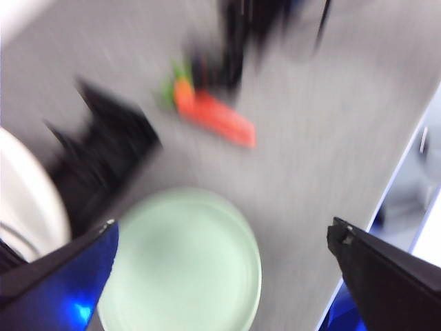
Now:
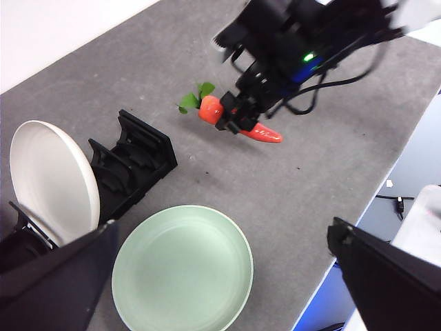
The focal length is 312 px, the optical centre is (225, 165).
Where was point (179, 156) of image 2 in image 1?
[162, 131]
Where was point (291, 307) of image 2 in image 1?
[312, 304]
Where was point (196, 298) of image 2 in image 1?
[198, 305]
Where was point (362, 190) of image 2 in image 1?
[389, 148]
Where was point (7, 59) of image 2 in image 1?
out of view
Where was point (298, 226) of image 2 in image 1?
[312, 203]
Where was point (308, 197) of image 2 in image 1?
[322, 165]
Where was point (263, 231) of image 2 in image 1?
[271, 213]
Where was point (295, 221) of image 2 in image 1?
[309, 197]
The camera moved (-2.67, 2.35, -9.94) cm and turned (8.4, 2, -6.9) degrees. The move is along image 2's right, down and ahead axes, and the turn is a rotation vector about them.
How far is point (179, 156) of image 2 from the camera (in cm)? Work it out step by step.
Match in image 1: (162, 131)
Lens distortion: small
With the camera's turn undone = (162, 131) rotated by (-8.4, -2, 6.9) degrees = (153, 169)
Parallax in x = 153 - 179 = -26 px
Pixels from centre = 153 - 225 = -72 px
Depth = (focal length · move right - pixels from centre · move ahead) / parallax = (312 · (-2.67) - (-72) · (-9.94)) / (-26) = (-833.04 - 715.68) / (-26) = -1548.72 / (-26) = 59.6 cm
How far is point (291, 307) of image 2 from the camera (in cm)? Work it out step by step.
Match in image 1: (312, 304)
Lens distortion: small
With the camera's turn undone = (312, 304) rotated by (-8.4, -2, 6.9) degrees = (286, 371)
Parallax in y = 371 - 307 = 64 px
Pixels from centre = 371 - 165 = 206 px
Depth = (focal length · move down - pixels from centre · move ahead) / parallax = (312 · 2.35 - 206 · (-9.94)) / 64 = (733.2 - (-2047.64)) / 64 = 2780.84 / 64 = 43.5 cm
